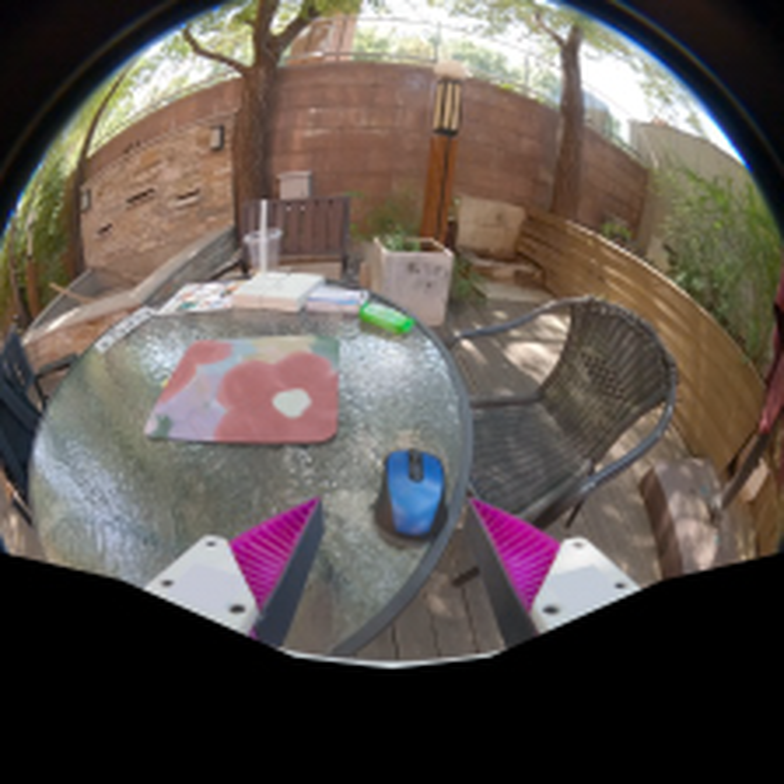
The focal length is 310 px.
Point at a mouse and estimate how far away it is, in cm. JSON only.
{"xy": [411, 505], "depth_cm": 23.4}
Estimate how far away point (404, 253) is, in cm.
160.6
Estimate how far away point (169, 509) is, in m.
0.223
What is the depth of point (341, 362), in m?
0.416
